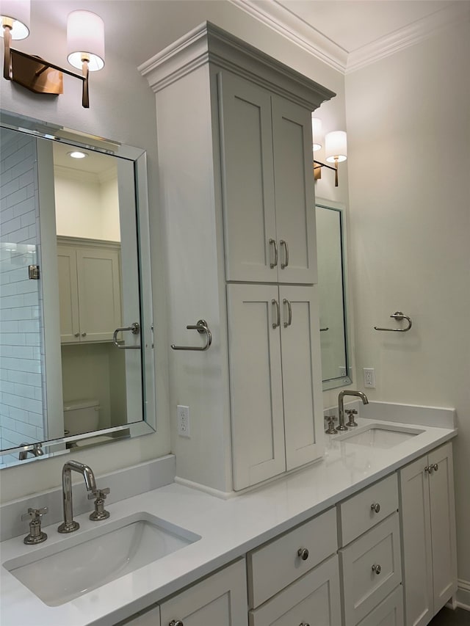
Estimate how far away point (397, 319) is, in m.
2.64
